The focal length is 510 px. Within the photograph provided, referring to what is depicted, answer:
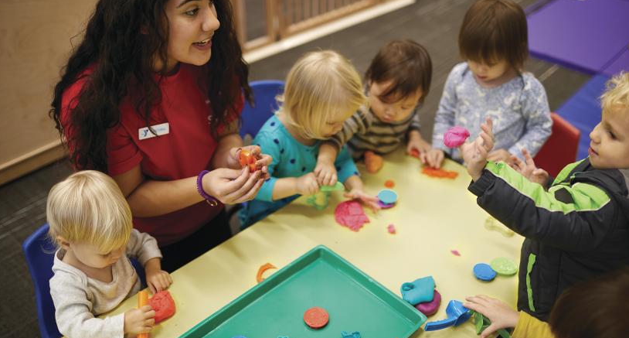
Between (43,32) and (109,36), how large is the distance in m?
1.45

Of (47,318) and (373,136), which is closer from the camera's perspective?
(47,318)

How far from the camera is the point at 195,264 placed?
3.93ft

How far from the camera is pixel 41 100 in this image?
2397 mm

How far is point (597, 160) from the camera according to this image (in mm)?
977

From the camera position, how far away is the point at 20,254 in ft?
6.94

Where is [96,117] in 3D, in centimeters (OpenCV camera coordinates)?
(-47, -11, 109)

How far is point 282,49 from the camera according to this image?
3.85 m

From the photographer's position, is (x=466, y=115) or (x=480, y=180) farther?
(x=466, y=115)

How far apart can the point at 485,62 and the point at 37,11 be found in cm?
190

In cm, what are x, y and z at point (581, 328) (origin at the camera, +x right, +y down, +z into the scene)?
(41, 24, 77)

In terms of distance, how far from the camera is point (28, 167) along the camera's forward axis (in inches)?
99.9

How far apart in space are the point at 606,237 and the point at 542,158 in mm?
924

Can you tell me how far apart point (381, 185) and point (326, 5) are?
10.2 ft

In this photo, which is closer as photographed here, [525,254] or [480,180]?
[480,180]

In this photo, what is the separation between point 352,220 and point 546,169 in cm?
88

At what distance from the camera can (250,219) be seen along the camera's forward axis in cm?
159

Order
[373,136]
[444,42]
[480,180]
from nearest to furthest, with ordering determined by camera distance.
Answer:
[480,180] < [373,136] < [444,42]

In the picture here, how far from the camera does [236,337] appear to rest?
101cm

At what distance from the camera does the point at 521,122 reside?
173cm

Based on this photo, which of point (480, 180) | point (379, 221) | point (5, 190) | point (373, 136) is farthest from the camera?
point (5, 190)

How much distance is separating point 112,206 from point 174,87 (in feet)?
1.28

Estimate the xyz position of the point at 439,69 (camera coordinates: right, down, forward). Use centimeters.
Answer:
(88, -70, 356)
